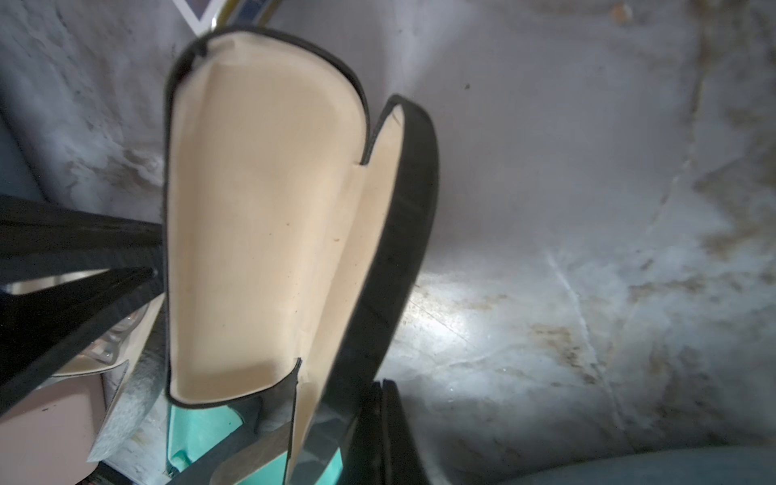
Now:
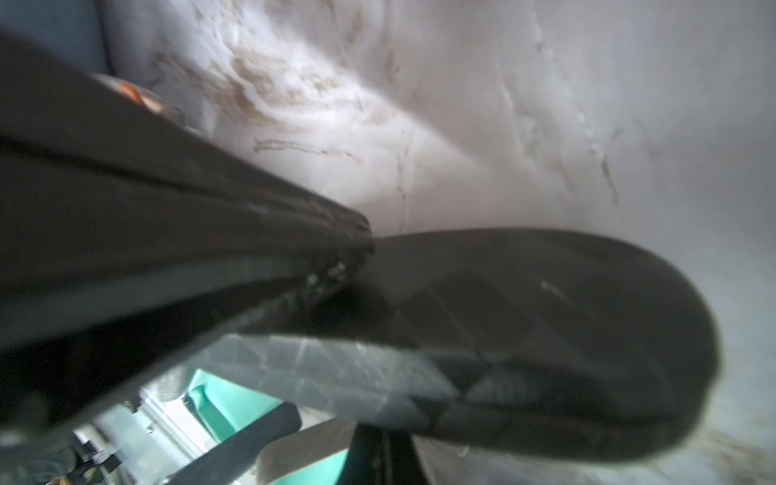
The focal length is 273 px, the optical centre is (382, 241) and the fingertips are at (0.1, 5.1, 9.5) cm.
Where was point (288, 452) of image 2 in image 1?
[236, 465]
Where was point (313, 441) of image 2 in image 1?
[259, 450]
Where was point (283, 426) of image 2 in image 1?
[236, 447]
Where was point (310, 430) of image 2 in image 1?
[257, 441]
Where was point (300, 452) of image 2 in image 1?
[247, 462]
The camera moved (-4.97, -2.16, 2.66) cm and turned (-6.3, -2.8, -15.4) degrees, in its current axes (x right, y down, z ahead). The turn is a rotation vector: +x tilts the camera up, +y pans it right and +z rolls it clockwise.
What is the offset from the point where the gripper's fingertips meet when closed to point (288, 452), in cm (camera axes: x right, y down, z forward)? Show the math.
Match in image 1: (236, 465)
Lens distortion: small
Without the rotation = (236, 465) rotated by (6.3, 2.8, 15.4) degrees = (217, 375)
Shift in y = 375 - 452 = -77 px
Pixels from centre = 375 - 241 = 134 px
Depth = (focal length × move down - pixels from centre × move ahead) / shift = (273 × (-2.16) - 134 × 2.66) / (-77) = (-589.68 - 356.44) / (-77) = -946.12 / (-77) = 12.3 cm
Right of the camera ≈ -4.2 cm
Down from the camera ≈ 8.9 cm
From the fingertips = (right, down, depth) - fingertips = (-4.2, 8.9, 12.3) - (0.1, 5.1, 9.5) = (-4.3, 3.8, 2.8) cm
Is that point where the fingertips would close? no
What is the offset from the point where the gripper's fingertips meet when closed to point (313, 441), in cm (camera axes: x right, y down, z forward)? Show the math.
Match in image 1: (259, 450)
Lens distortion: small
Without the rotation = (259, 450) rotated by (6.3, 2.8, 15.4) degrees = (240, 368)
Shift in x = 240 - 313 = -73 px
Pixels from centre = 240 - 382 = -142 px
Depth = (focal length × move right - pixels from centre × move ahead) / shift = (273 × (-4.97) - (-142) × 2.66) / (-73) = (-1356.81 - (-377.72)) / (-73) = -979.09 / (-73) = 13.4 cm
Right of the camera ≈ -3.4 cm
Down from the camera ≈ 9.1 cm
From the fingertips = (right, down, depth) - fingertips = (-3.4, 9.1, 13.4) - (0.1, 5.1, 9.5) = (-3.5, 4.0, 3.9) cm
Is that point where the fingertips would close? no
